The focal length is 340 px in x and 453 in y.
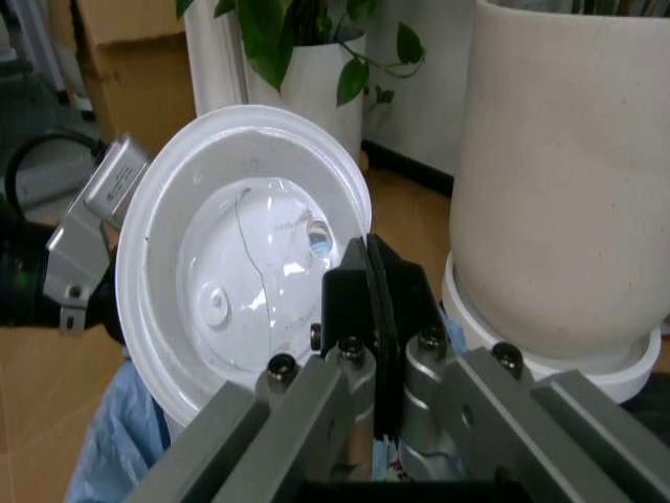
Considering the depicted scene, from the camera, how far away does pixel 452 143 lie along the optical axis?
3.821 ft

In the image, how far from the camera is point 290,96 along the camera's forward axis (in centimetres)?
91.9

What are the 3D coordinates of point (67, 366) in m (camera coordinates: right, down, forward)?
(-0.598, 0.190, 0.759)

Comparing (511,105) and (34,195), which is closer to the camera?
(511,105)

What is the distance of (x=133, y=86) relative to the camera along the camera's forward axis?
4.080ft

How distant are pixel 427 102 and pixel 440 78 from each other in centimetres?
7.5

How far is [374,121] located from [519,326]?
93.9cm

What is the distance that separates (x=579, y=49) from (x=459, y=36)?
71.5 centimetres

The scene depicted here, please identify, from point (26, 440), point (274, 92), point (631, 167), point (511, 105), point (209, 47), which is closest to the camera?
point (631, 167)

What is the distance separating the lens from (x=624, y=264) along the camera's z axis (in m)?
0.469

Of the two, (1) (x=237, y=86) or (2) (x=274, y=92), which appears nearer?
(2) (x=274, y=92)

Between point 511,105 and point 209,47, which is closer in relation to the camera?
point 511,105

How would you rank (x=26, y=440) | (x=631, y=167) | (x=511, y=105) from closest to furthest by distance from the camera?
1. (x=631, y=167)
2. (x=511, y=105)
3. (x=26, y=440)

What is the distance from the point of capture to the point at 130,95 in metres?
1.247

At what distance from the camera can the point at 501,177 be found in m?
0.528

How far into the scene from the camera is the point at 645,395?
603 mm

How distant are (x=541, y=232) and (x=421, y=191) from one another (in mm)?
775

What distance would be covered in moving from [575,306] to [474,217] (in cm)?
18.0

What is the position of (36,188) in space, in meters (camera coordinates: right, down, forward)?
(-1.067, -0.176, 1.210)

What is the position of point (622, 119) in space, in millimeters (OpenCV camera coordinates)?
(346, -120, 405)

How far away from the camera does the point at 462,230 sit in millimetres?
644

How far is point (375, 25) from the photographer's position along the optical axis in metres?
1.229

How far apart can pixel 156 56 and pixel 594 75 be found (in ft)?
4.417
